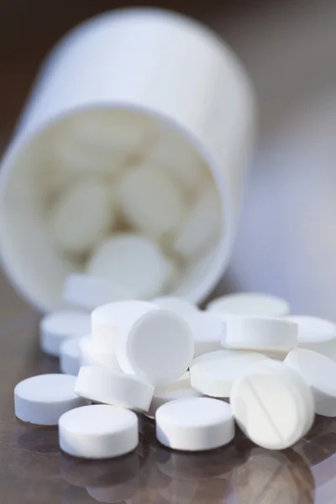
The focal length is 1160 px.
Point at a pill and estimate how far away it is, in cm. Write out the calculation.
Pixel: (99, 140)
Edge pixels: (55, 151), (149, 128)
Size in the image = sqrt((149 - 55)^2 + (151 - 128)^2) = 97 px
True size ≈ 1.6 cm
Depth = focal length * true size / size in the image = 1160 * 1.6 / 97 = 19.1 cm
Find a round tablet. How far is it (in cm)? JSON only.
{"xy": [272, 405], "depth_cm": 12.3}
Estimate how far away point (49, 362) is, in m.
0.152
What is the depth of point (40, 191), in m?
0.184
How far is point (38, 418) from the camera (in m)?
0.130
